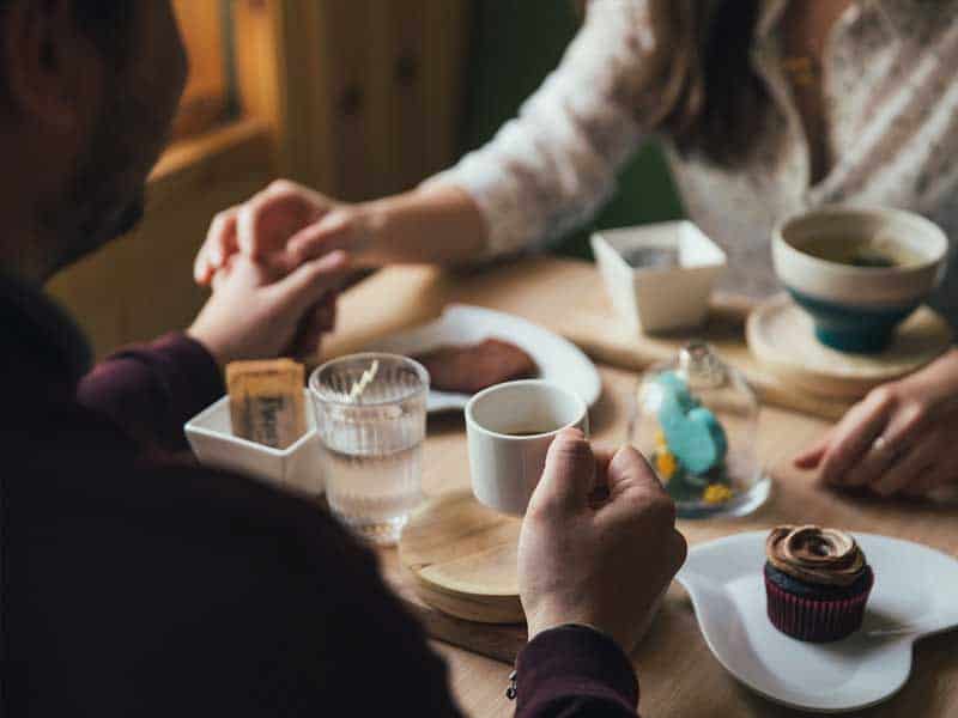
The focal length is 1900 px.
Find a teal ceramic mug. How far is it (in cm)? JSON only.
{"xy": [859, 271], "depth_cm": 128.6}
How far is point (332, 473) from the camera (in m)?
1.178
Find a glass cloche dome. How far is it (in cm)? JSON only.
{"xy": [701, 433], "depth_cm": 121.8}
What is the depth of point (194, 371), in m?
1.278
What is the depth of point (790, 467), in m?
1.240
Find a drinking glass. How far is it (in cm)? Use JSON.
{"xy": [371, 439], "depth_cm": 117.1}
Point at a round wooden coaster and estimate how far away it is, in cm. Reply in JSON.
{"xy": [834, 366], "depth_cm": 131.5}
